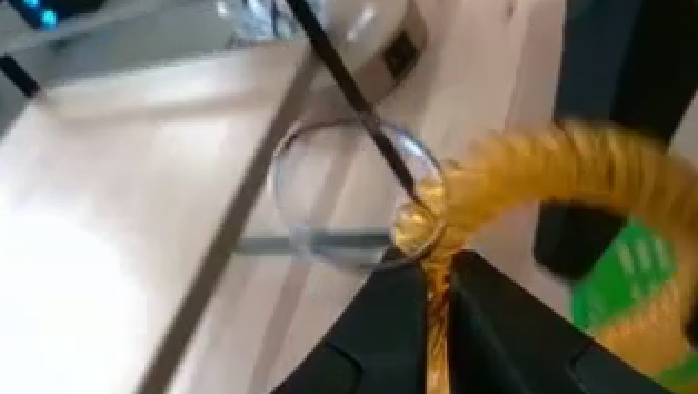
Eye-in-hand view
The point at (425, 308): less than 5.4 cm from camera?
No
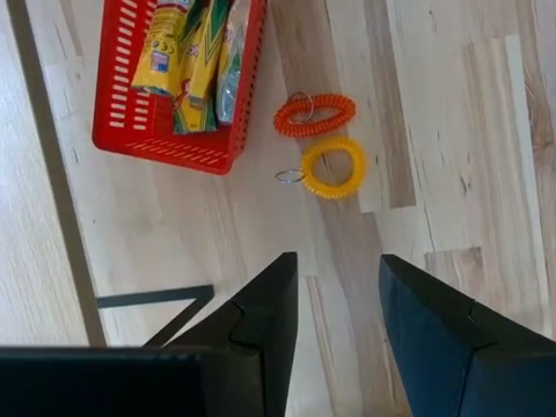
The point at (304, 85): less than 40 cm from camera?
Yes
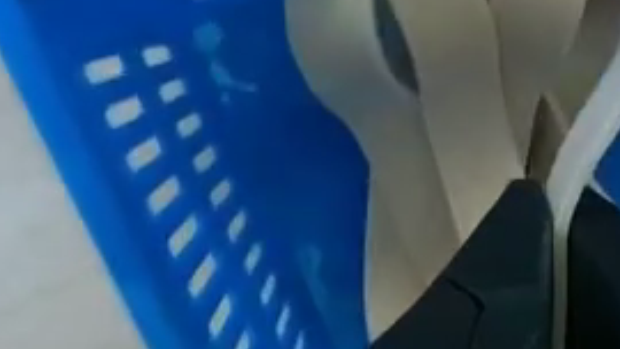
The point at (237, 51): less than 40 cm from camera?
Yes
